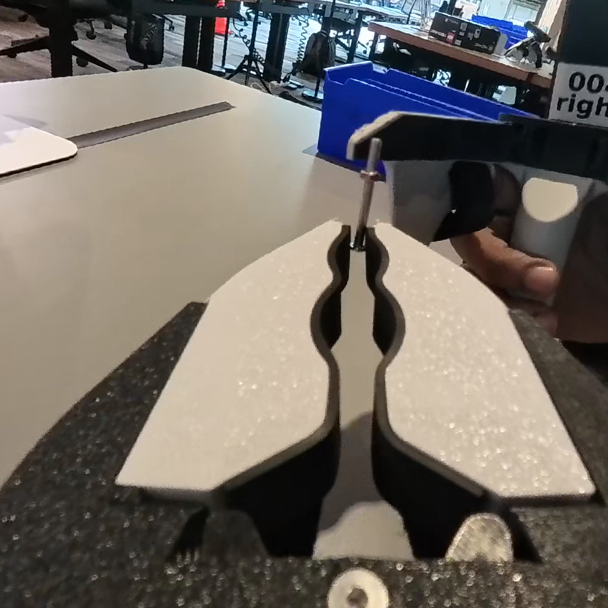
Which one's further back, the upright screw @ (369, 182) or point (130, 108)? point (130, 108)
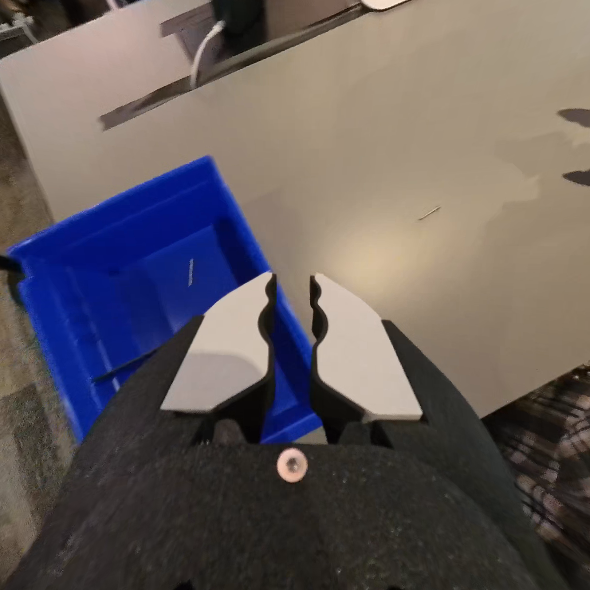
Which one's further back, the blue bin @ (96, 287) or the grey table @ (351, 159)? the grey table
